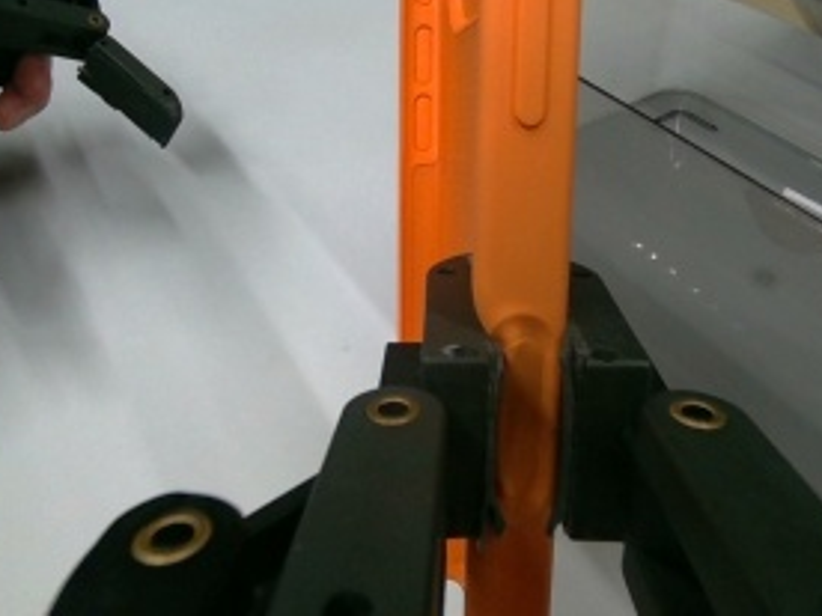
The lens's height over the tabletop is 7.0 inches.
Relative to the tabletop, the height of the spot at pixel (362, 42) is 0.0 inches.
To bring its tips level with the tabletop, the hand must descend 3.7 inches.
